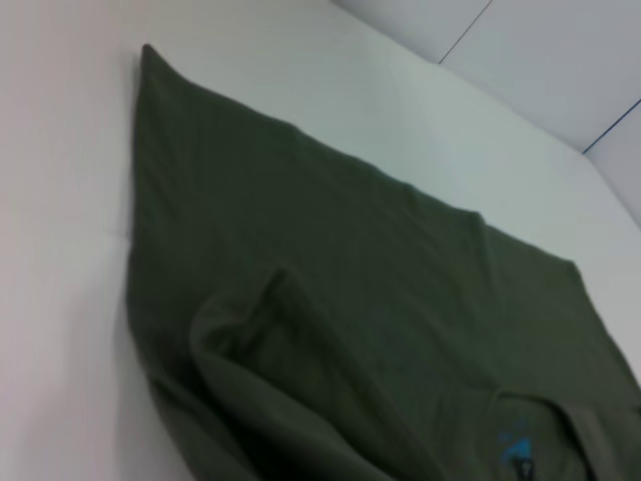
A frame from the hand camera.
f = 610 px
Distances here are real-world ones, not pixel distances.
[INFO] range point (531, 213) to point (363, 92): 25.5 cm
[INFO] depth to point (614, 351): 61.0 cm
[INFO] viewer distance to the shirt at pixel (351, 300): 40.3 cm
[INFO] closer to camera (point (73, 194) vs point (363, 92)): Point (73, 194)
